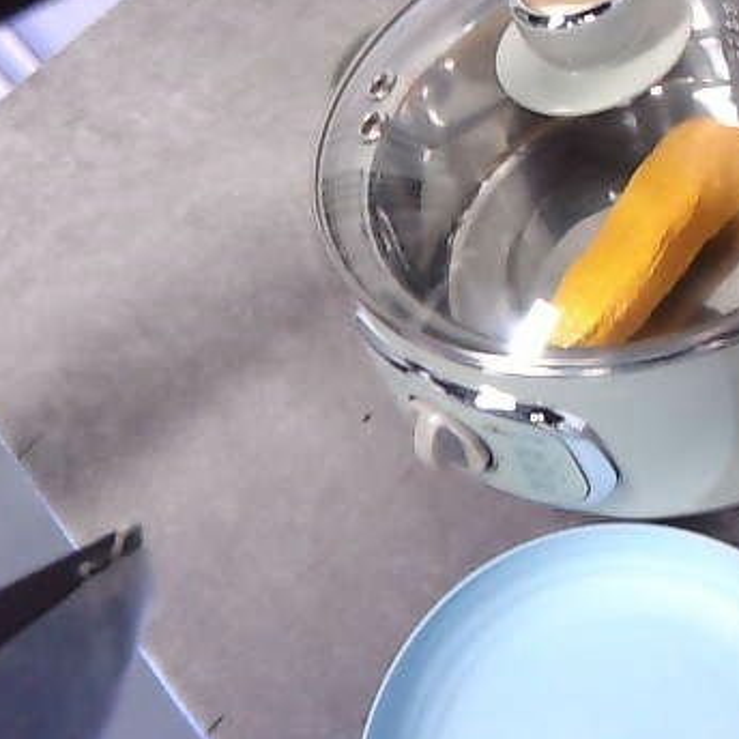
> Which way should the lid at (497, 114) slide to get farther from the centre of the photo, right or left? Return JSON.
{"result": "right"}
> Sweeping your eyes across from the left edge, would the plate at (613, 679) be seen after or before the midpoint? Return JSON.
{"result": "after"}
